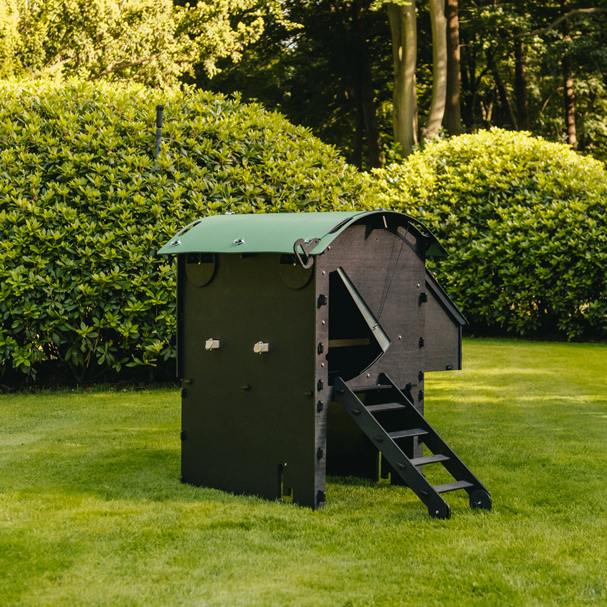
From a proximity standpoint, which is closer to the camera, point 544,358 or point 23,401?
point 23,401

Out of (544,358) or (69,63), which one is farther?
(69,63)

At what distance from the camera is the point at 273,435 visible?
184 inches

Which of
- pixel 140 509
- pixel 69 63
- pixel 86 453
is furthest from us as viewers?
pixel 69 63

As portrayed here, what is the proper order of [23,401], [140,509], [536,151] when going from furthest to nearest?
[536,151], [23,401], [140,509]

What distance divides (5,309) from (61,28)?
1630cm

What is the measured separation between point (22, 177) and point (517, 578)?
6561 millimetres

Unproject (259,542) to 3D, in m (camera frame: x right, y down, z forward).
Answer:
(-0.24, 1.30, 3.98)

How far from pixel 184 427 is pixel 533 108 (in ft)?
102

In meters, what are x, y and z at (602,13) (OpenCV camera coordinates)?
(9.42, -9.15, 23.05)

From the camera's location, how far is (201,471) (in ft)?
16.7

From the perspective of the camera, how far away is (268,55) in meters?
27.3

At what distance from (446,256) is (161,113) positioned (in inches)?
170

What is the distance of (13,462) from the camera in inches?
218

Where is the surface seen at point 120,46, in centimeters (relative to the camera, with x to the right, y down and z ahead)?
(-558, -785, 2235)

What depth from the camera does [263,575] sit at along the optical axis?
11.7ft

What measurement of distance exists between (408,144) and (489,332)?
566 cm

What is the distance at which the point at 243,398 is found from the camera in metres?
4.83

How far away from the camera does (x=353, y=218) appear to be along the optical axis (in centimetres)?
451

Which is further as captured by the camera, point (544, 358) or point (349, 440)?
point (544, 358)

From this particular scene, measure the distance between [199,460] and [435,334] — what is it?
6.38ft

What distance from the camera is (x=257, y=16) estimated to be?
83.1ft

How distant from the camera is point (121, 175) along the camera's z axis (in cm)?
820
